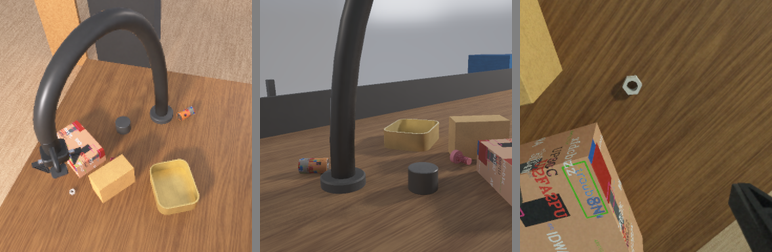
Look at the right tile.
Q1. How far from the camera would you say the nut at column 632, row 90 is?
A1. 0.266 m, roughly.

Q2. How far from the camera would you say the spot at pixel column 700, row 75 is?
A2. 0.270 m, roughly.

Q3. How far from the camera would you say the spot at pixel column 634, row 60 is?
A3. 0.260 m, roughly.

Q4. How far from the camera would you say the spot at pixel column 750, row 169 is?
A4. 0.319 m, roughly.

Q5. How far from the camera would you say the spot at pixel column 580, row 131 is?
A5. 0.274 m, roughly.

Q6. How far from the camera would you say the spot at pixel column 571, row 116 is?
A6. 0.279 m, roughly.

